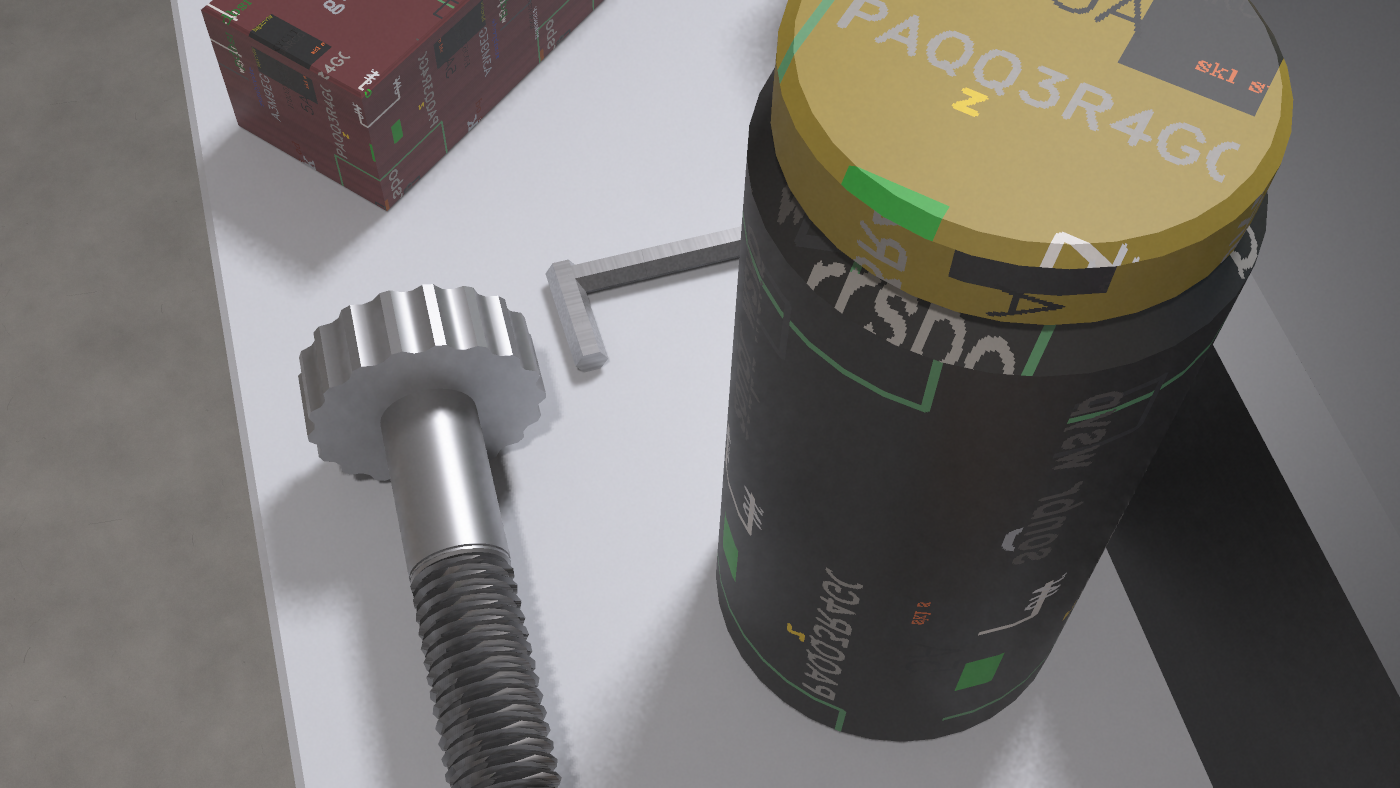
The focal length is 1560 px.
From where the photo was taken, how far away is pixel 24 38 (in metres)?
1.305

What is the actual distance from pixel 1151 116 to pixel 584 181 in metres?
0.209

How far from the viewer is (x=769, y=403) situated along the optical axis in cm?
22.9

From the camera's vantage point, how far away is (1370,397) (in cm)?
34.7

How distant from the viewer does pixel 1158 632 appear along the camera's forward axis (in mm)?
310

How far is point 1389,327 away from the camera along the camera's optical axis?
1.172 feet

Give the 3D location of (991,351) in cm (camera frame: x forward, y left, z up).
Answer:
(19.1, -3.6, 0.5)

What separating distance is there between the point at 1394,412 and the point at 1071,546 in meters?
0.144

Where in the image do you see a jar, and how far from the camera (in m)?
[971, 326], 0.191 m

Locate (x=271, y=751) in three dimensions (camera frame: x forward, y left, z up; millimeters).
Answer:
(975, 269, -224)

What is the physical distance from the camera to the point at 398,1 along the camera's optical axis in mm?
355

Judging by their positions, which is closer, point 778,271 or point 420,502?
point 778,271

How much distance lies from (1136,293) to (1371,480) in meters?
0.179

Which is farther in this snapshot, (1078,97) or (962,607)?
(962,607)

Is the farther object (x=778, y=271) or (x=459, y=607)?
(x=459, y=607)

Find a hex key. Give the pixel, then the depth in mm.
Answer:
[621,272], 357 mm

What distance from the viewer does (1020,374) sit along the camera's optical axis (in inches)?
7.54

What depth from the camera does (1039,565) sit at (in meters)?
0.240

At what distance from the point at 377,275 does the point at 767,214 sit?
0.589ft
